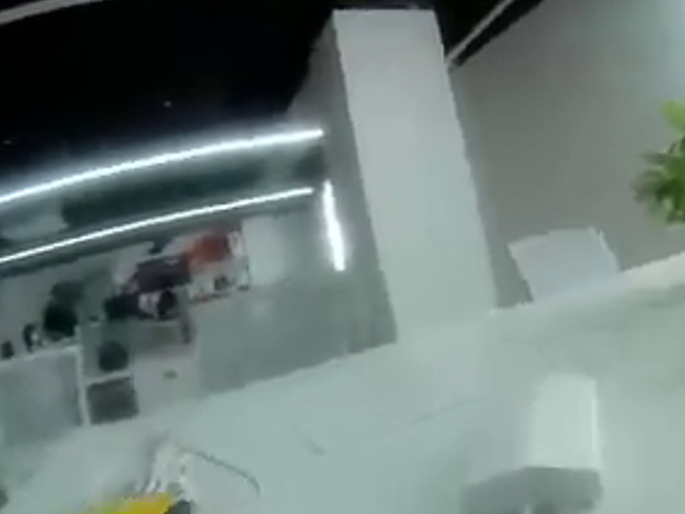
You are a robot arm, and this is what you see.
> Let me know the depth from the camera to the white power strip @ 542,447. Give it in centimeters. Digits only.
31.1
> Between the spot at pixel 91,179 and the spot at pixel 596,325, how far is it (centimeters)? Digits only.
435.5
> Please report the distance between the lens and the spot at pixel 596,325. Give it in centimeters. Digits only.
75.8
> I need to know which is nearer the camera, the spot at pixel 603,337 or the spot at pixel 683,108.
spot at pixel 603,337
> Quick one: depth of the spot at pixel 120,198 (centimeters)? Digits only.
434.0
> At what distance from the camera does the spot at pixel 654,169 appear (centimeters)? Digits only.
88.6
